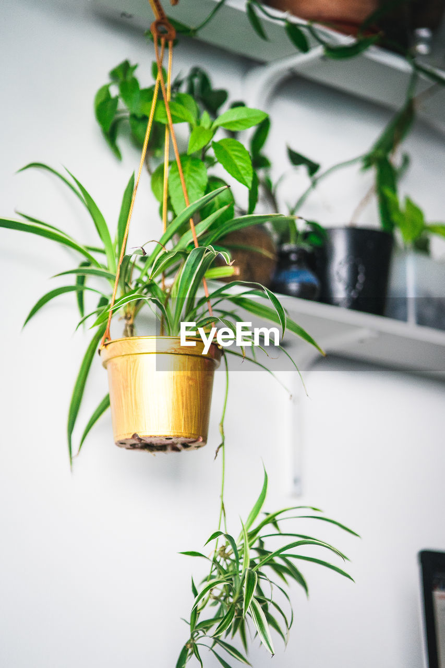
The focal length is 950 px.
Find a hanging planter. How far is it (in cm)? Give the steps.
Location: (159, 391)
Opposite edges: (143, 336), (176, 451)
Apparent size = √((176 - 143)² + (451 - 336)²) = 120 px
Real size ≈ 12.7 cm
Depth = focal length × real size / apparent size = 950 × 12.7 / 120 = 100.5 cm
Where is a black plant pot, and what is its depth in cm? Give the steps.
Location: (356, 269)
Opposite edges: (354, 227), (357, 310)
Apparent size = √((357 - 354)² + (310 - 227)²) = 83 px
Real size ≈ 11.5 cm
Depth = focal length × real size / apparent size = 950 × 11.5 / 83 = 131.6 cm
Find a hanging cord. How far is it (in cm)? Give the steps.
Location: (164, 35)
Opposite edges: (99, 347), (158, 2)
Apparent size = √((158 - 99)² + (347 - 2)²) = 350 px
Real size ≈ 41.0 cm
Depth = focal length × real size / apparent size = 950 × 41.0 / 350 = 111.3 cm
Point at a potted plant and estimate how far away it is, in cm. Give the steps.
Location: (356, 243)
Opposite edges: (344, 305), (412, 81)
Apparent size = √((412 - 344)² + (305 - 81)²) = 234 px
Real size ≈ 32.7 cm
Depth = focal length × real size / apparent size = 950 × 32.7 / 234 = 132.8 cm
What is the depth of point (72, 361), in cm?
117.3
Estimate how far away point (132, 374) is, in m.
1.01
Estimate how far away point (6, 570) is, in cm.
108.3
